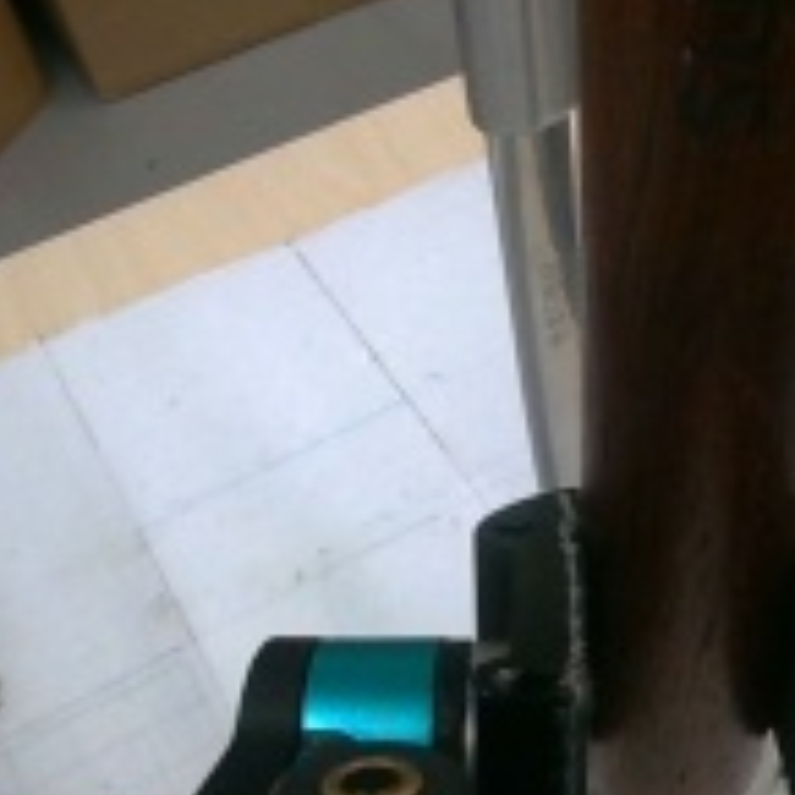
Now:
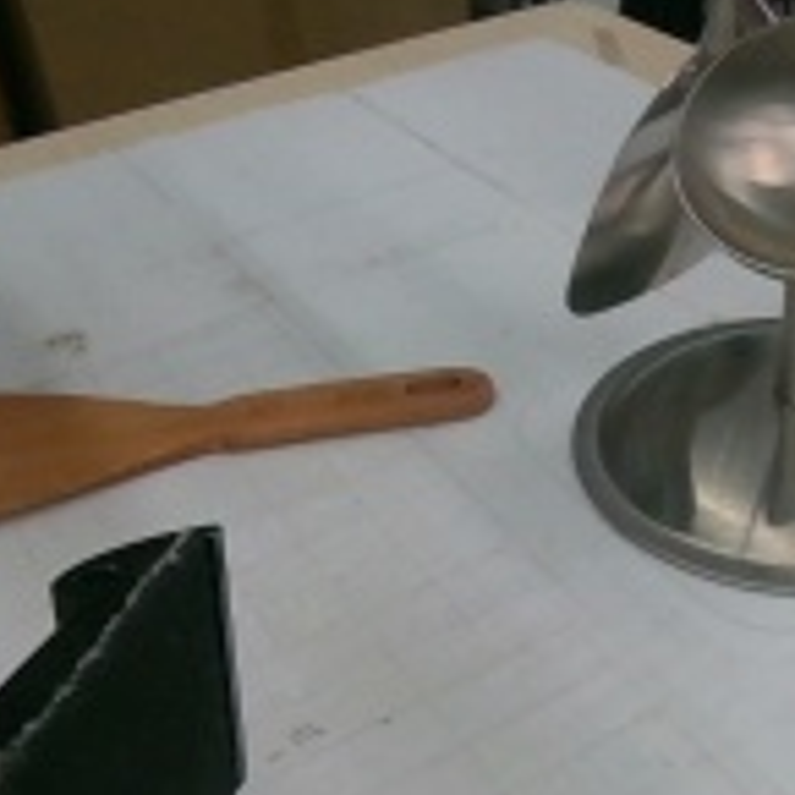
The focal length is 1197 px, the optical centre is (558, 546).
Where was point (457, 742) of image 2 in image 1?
out of view
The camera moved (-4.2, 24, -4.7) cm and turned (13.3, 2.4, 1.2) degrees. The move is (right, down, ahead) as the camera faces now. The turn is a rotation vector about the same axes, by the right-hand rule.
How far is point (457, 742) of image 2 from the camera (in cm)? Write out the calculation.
Match in image 1: out of view, so can't triangulate
Estimated depth ≈ 30.3 cm
